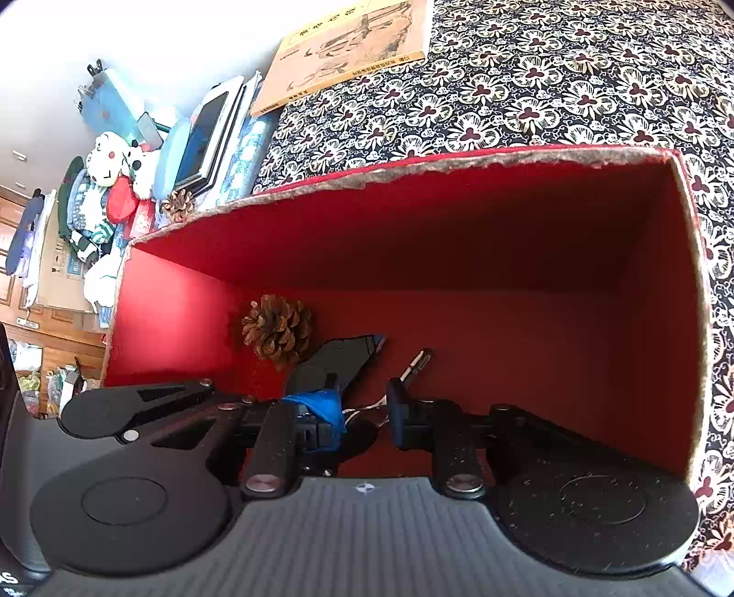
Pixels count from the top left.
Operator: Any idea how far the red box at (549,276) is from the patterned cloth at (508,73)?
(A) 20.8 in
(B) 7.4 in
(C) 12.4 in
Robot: B
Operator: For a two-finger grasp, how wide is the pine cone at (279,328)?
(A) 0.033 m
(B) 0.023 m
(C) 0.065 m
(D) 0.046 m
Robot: D
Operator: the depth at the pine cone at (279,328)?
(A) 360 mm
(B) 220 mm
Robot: B
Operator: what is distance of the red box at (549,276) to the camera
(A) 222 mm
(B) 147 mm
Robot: B
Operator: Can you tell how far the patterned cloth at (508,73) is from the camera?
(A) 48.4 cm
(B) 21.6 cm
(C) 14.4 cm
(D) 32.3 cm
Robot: B
